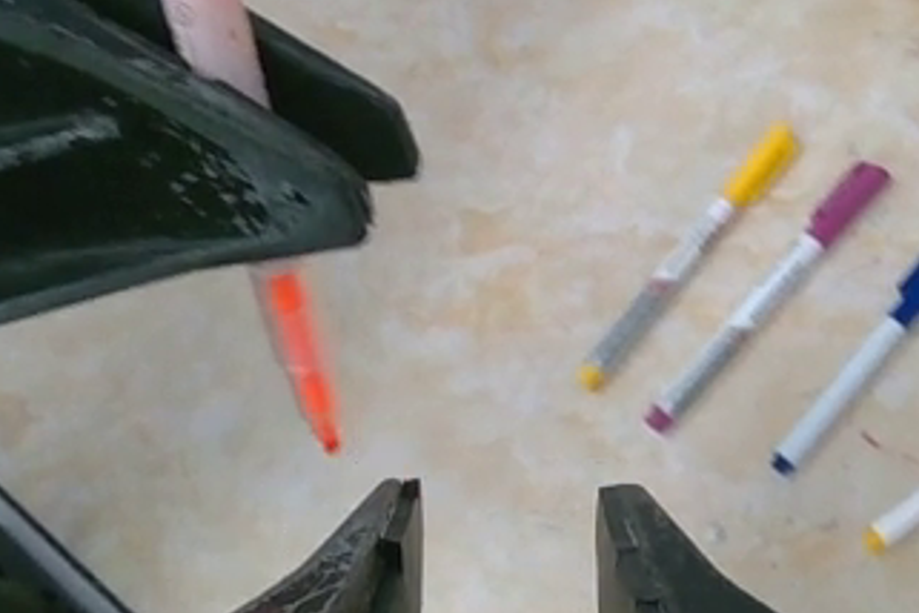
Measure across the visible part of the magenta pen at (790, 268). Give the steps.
Real span ≈ 13.7 cm
Edges: (655, 427), (876, 168)
Span in pixels = √((876 - 655)² + (427 - 168)²) = 340 px
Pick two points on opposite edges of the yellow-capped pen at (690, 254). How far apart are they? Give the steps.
Real span ≈ 13.9 cm
Edges: (585, 381), (792, 133)
Span in pixels = √((792 - 585)² + (381 - 133)²) = 323 px
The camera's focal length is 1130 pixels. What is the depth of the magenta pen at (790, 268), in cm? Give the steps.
Depth = focal length · real span / span in pixels = 1130 · 13.7 / 340 = 45.5 cm
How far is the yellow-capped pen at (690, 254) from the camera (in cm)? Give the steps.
Depth = focal length · real span / span in pixels = 1130 · 13.9 / 323 = 48.6 cm
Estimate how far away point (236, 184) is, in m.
0.154
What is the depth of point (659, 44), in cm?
55.2
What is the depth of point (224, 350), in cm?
58.6
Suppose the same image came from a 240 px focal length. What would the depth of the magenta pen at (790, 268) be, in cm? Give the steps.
Depth = focal length · real span / span in pixels = 240 · 13.7 / 340 = 9.7 cm
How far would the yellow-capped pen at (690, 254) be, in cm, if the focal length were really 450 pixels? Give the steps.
Depth = focal length · real span / span in pixels = 450 · 13.9 / 323 = 19.4 cm
